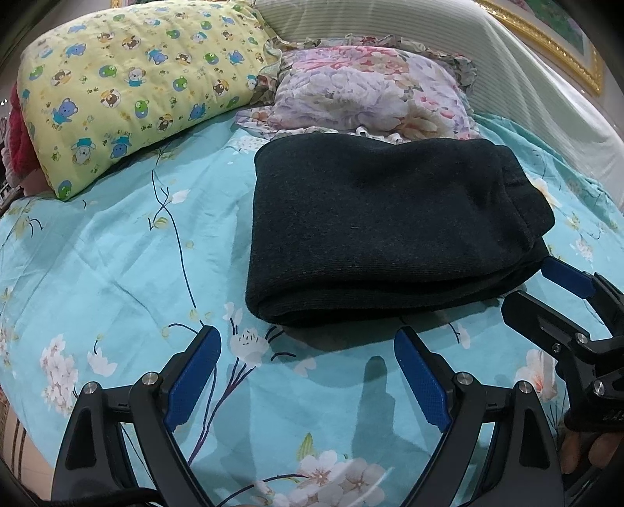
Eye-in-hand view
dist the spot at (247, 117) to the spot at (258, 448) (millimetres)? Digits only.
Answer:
428
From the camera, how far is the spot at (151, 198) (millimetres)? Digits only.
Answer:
223
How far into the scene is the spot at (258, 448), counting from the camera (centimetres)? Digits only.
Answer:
9.2
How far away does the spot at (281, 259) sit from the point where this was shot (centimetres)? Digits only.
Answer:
10.5
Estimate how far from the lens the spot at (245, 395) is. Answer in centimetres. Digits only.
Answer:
11.1
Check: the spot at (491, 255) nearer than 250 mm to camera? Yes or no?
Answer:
Yes.
